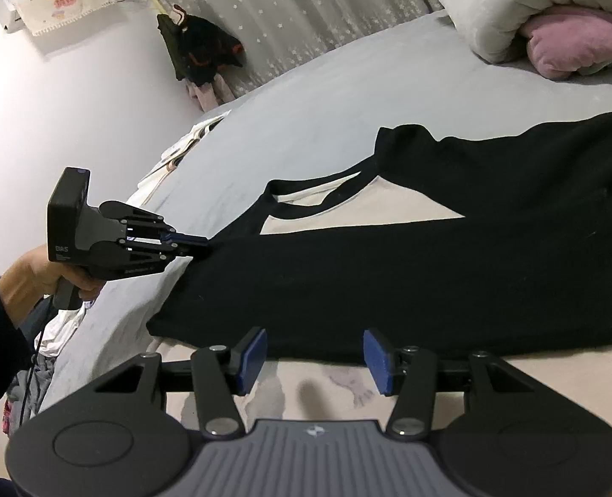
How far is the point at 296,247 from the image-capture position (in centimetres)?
26.5

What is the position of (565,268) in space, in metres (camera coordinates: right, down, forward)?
(0.128, 0.008, 0.118)

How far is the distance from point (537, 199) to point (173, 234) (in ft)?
1.171

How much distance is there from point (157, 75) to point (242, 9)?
0.846m

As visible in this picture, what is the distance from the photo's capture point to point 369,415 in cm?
14.0

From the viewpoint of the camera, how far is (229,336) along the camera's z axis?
8.72 inches

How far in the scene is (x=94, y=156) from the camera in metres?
1.664

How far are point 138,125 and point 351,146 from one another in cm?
214.9

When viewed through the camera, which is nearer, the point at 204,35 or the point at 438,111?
the point at 438,111

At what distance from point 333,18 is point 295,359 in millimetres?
2318

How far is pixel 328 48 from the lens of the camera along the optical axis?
6.498ft

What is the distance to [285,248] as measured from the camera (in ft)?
0.895

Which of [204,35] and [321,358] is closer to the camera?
[321,358]

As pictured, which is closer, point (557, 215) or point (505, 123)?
point (557, 215)

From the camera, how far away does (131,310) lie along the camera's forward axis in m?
0.409

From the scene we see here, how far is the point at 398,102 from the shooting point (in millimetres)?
408

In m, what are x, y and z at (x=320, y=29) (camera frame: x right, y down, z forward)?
(0.090, -1.572, 1.879)
